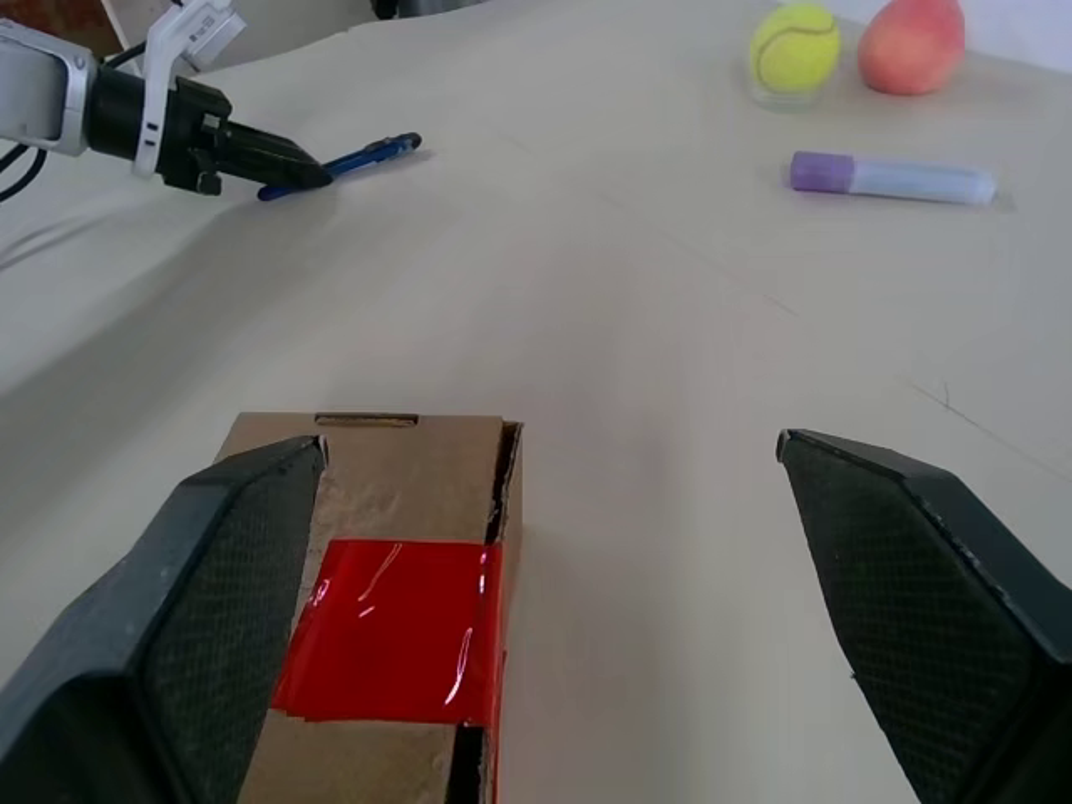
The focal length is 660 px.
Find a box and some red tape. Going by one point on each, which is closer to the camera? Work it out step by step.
Box: pixel (414, 535), depth ≈ 17.2 cm
Red tape: pixel (414, 662), depth ≈ 14.4 cm
Compare the depths: 14.4 < 17.2
Closer: red tape
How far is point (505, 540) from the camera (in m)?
0.17
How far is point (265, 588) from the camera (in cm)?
7.9
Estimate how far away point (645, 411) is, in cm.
28.9
